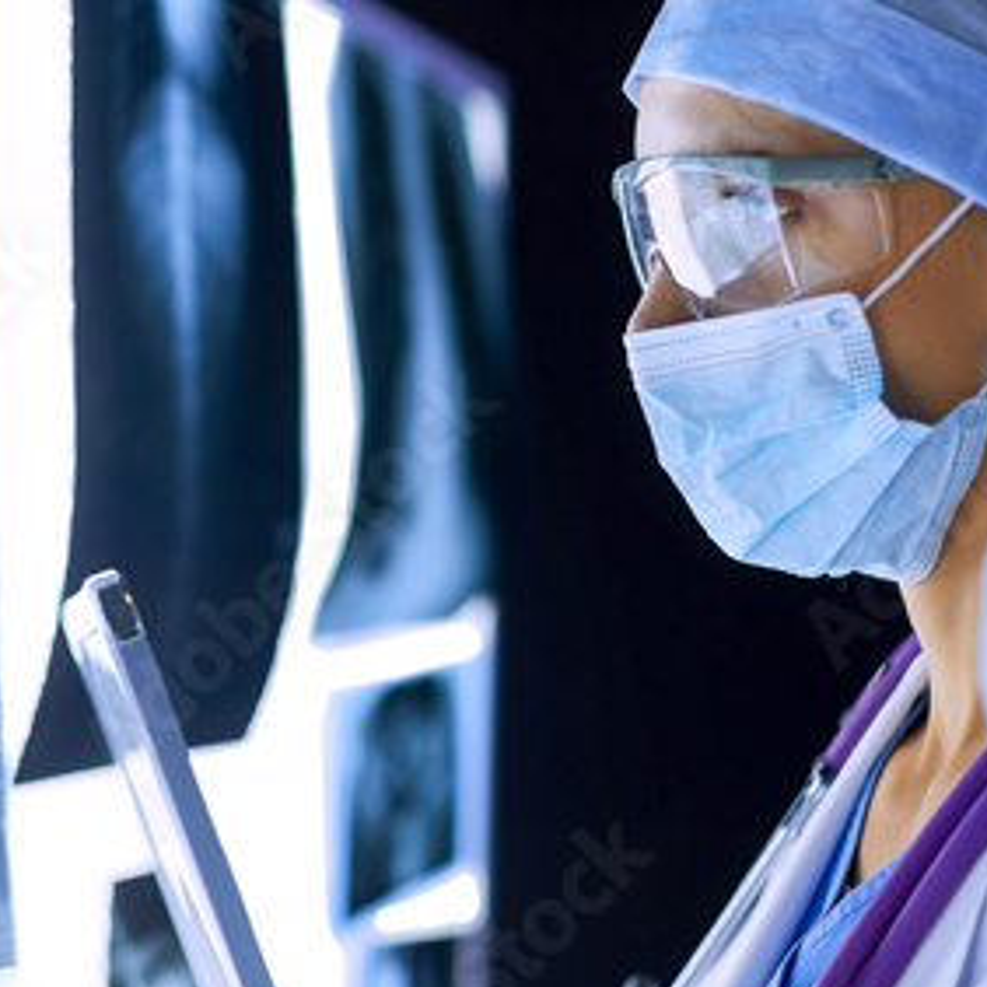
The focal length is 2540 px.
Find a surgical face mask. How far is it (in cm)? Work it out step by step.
Pixel: (806, 439)
Endpoints: (628, 341), (953, 512)
Size in the image = √((953 − 628)² + (512 − 341)²) = 367 px
True size ≈ 14.3 cm
Distance = focal length × true size / size in the image = 2540 × 14.3 / 367 = 99.0 cm
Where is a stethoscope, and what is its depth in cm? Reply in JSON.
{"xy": [719, 939], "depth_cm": 108.7}
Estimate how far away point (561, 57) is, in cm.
155.5
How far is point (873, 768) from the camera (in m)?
1.078
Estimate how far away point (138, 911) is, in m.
1.125
